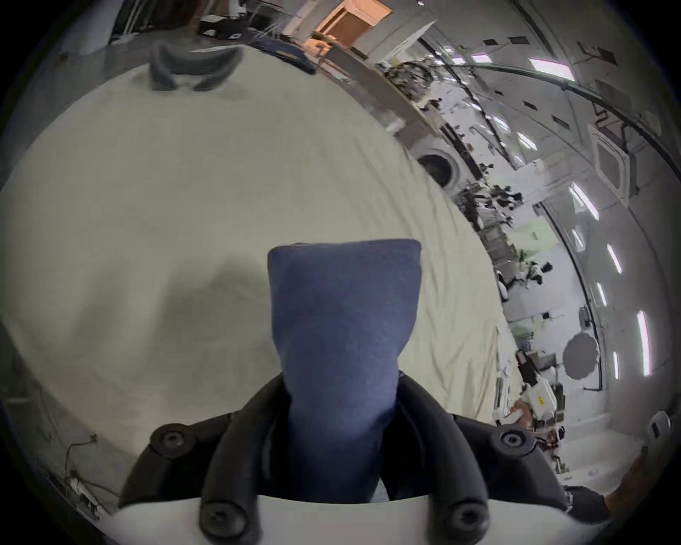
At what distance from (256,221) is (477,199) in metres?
5.73

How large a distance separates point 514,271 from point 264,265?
5.20 metres

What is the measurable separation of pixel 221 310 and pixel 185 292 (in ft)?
0.12

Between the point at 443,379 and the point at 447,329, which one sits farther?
the point at 447,329

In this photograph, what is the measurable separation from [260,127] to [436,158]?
1.50 meters

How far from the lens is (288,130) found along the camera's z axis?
11.85 inches

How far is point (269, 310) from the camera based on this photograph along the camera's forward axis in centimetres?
19.5

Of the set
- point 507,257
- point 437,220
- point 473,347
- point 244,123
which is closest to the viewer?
point 244,123

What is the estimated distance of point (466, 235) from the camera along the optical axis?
2.988 feet

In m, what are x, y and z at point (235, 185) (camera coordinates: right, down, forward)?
(-0.127, -0.105, 0.208)

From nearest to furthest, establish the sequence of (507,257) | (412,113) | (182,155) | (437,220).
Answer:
(182,155)
(437,220)
(412,113)
(507,257)

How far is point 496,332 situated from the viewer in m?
0.80

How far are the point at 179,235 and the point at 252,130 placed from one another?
0.21 m

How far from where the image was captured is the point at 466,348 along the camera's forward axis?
0.51m

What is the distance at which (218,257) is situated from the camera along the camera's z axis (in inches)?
6.88

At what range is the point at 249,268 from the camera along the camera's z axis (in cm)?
19.5

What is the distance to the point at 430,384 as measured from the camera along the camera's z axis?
344 mm

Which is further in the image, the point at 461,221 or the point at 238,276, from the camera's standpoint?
the point at 461,221

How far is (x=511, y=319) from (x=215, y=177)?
18.562ft

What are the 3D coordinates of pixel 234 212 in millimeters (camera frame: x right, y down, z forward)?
(-119, -68, 199)

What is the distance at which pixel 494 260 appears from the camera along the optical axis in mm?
4644

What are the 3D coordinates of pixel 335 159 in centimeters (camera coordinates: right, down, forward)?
(-1.1, -22.5, 36.2)

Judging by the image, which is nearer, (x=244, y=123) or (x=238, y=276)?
(x=238, y=276)
